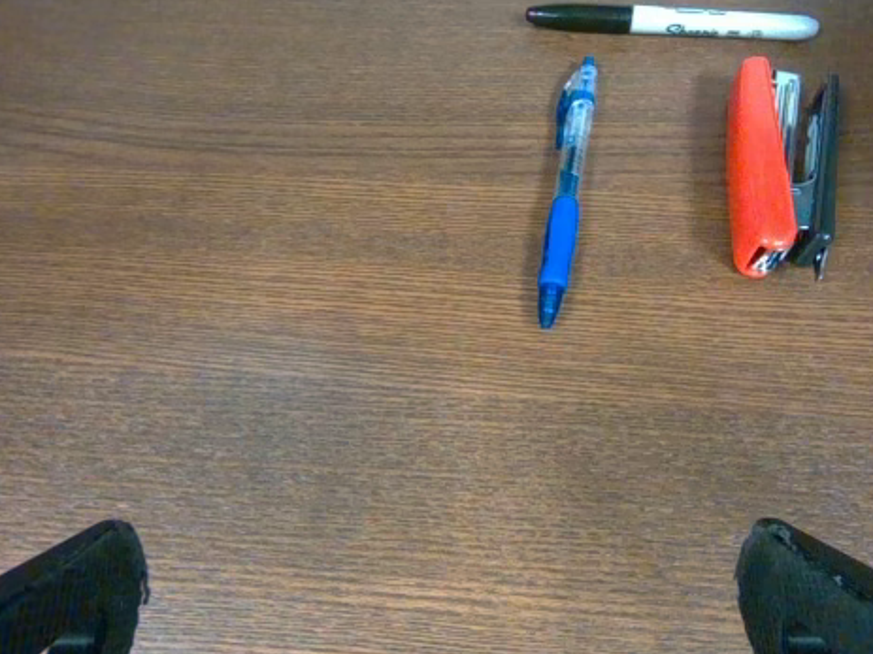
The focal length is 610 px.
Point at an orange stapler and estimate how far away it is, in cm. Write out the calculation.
Location: (779, 183)
Edges: (728, 167), (836, 167)
Apparent size = 836 - 728 = 108 px
Real size: about 4.1 cm
Distance = focal length * real size / apparent size = 610 * 4.1 / 108 = 23.2 cm
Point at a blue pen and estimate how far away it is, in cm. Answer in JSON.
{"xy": [574, 108], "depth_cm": 26.8}
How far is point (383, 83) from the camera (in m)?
0.294
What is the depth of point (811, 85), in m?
0.277
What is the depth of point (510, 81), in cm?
29.0
